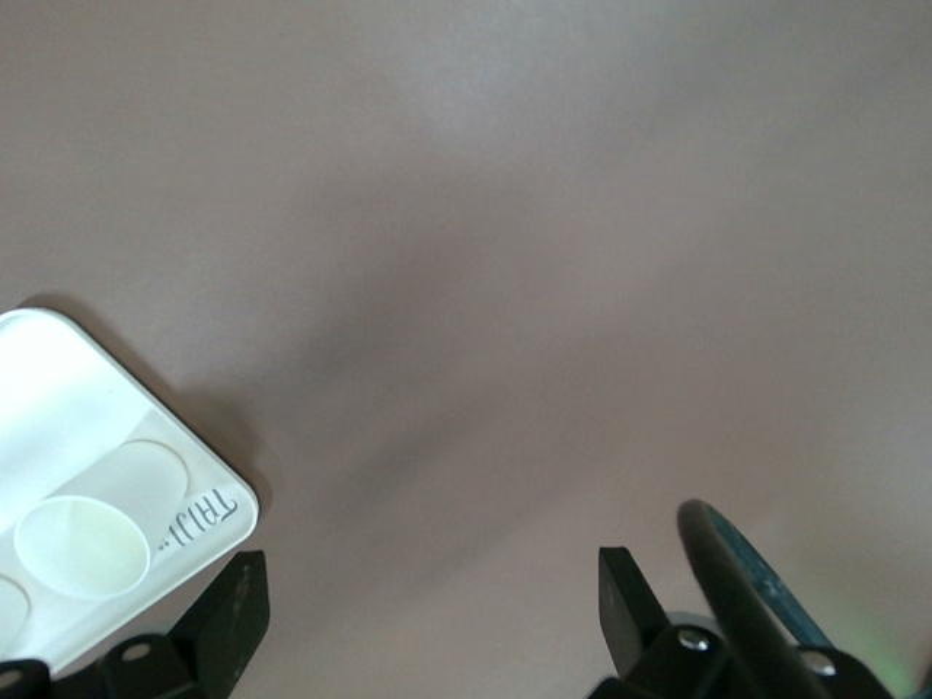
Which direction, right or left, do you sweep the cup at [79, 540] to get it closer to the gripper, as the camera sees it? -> right
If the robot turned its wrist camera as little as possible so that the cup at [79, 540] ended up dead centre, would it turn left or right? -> left
